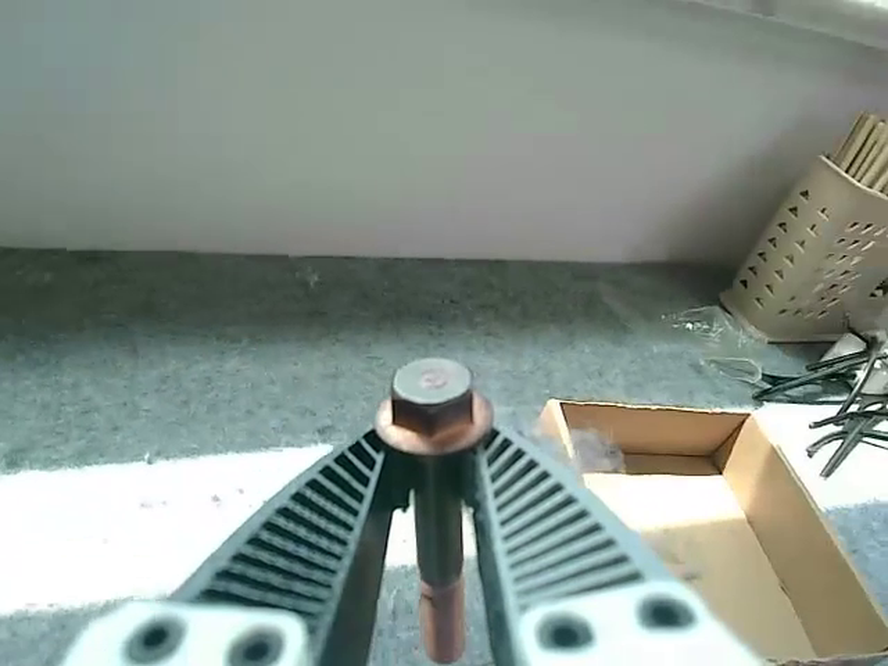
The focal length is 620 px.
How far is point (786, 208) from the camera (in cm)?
57.6
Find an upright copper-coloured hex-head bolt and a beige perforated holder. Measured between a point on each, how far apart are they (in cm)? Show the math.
Upright copper-coloured hex-head bolt: at (433, 403), depth ≈ 11.6 cm
Beige perforated holder: at (819, 255), depth ≈ 54.5 cm
Difference in the image plane ≈ 33.7 cm
Depth difference = 54.5 - 11.6 = 42.9 cm
Straight-line distance = sqrt(difference in the image plane^2 + depth difference^2) = sqrt(33.7^2 + 42.9^2) = 54.6 cm
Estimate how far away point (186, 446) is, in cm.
34.8
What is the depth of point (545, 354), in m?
0.489
